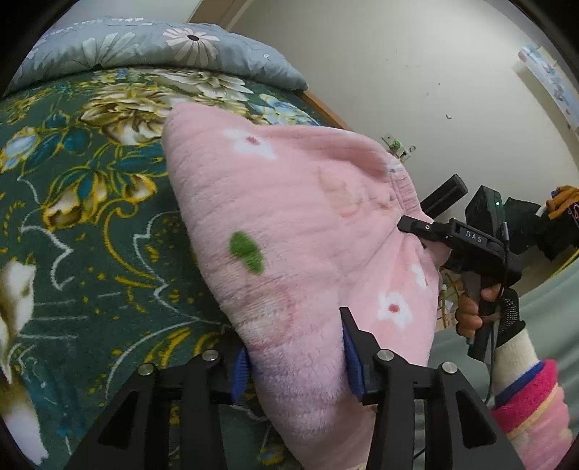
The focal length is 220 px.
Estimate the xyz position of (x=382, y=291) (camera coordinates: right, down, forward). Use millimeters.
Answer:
(66, 27, 153)

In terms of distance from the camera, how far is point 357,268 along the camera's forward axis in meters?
0.144

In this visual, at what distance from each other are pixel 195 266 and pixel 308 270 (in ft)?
0.290

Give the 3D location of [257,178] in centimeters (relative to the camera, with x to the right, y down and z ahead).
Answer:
(-1.7, -3.7, 10.2)

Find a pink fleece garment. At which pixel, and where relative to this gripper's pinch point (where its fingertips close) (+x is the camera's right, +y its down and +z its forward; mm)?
(297,231), offset (2, -45, -30)

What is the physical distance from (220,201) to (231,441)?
140mm

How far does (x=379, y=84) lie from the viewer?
123.6 centimetres

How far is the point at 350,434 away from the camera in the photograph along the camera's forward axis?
0.270ft

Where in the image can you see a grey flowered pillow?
[163, 47]

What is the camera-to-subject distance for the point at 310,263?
99mm

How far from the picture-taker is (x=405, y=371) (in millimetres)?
64

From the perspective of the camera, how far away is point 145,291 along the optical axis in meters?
0.115

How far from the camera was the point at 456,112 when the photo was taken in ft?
3.309

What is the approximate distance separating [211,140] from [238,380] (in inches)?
4.57

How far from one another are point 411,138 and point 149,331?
5.822 feet

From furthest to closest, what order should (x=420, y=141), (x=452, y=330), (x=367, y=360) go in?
(x=420, y=141), (x=452, y=330), (x=367, y=360)

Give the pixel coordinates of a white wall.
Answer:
[416,72]

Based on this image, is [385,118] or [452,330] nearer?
[452,330]

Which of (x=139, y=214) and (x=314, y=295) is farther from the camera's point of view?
(x=139, y=214)

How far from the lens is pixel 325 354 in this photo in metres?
0.087
